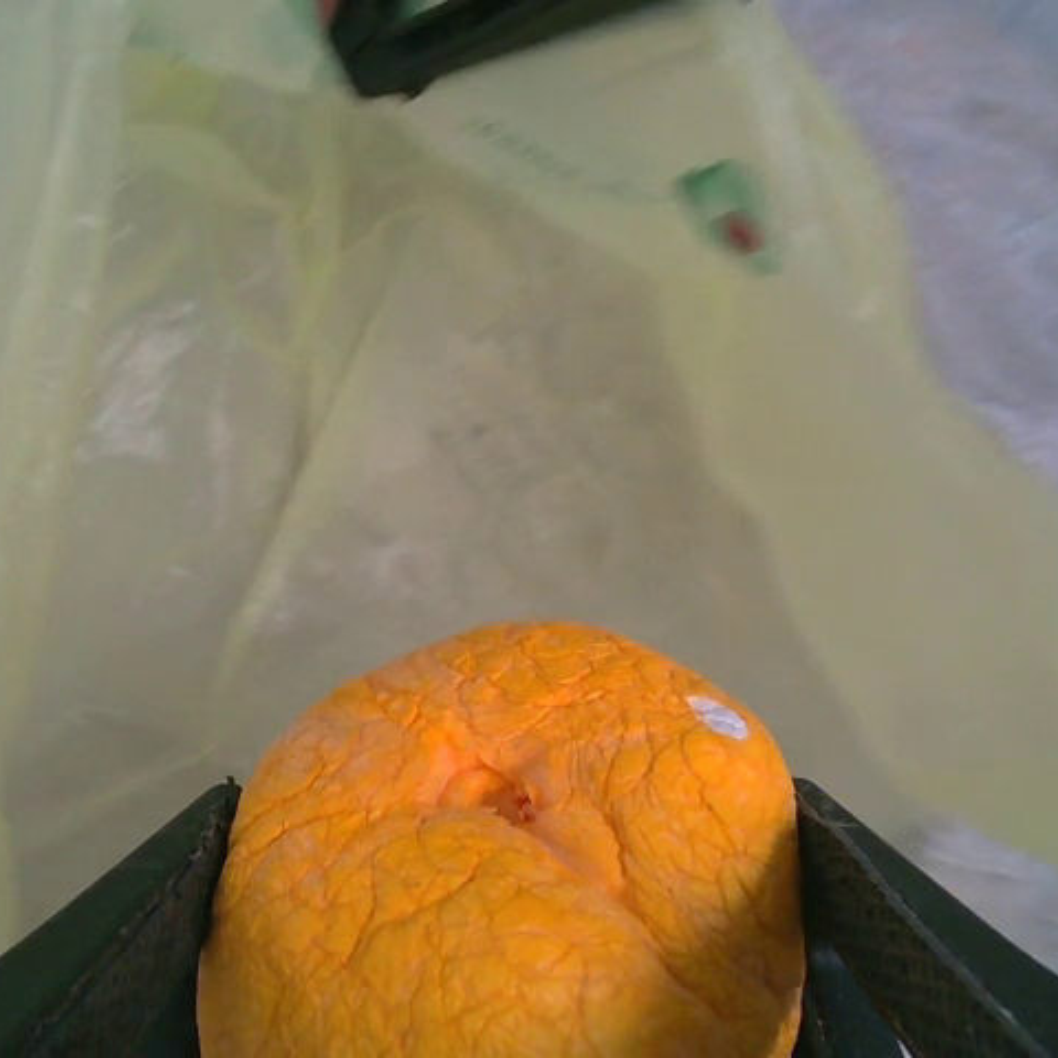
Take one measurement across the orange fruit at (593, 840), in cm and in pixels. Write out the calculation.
True span ≈ 5.2 cm
Endpoints: (230, 840), (794, 840)
Apparent span = 794 - 230 = 564 px
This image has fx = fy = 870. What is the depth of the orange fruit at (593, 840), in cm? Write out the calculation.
Depth = focal length * true span / apparent span = 870 * 5.2 / 564 = 8.0 cm
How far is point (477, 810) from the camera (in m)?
0.08
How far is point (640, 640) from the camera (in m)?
0.25
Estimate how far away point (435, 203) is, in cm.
32.0
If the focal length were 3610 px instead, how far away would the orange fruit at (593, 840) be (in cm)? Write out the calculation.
Depth = focal length * true span / apparent span = 3610 * 5.2 / 564 = 33.3 cm
